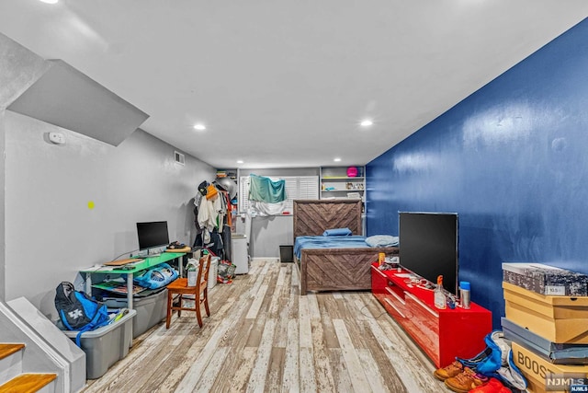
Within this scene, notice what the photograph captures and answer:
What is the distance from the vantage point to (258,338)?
278cm

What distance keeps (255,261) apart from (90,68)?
5509mm

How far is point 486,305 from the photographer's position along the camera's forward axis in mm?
2312

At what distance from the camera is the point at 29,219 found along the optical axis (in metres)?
2.14

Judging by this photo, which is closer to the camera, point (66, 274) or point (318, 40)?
point (318, 40)

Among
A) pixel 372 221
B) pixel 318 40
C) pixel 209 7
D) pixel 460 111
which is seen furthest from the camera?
pixel 372 221

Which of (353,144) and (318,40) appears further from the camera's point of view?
(353,144)

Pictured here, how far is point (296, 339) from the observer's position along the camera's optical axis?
2752mm

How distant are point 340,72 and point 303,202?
4.60 m

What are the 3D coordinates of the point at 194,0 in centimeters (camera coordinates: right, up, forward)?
(-53, 103, 140)

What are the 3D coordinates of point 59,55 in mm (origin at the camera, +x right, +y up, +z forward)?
(-1697, 1016, 1910)

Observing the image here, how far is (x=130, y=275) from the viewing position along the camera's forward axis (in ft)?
8.80

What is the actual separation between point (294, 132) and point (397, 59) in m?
2.04

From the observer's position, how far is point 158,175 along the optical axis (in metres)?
4.08

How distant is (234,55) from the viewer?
1913 mm

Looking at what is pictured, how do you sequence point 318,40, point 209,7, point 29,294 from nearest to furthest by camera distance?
point 209,7 → point 318,40 → point 29,294

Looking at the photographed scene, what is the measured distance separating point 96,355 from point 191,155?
3859 mm

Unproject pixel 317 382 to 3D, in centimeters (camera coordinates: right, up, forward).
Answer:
(18, -146, 207)

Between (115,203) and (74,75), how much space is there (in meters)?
1.50

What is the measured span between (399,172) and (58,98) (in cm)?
443

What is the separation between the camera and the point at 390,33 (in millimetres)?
1682

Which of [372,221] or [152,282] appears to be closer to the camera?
[152,282]

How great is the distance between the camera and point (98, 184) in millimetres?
2918
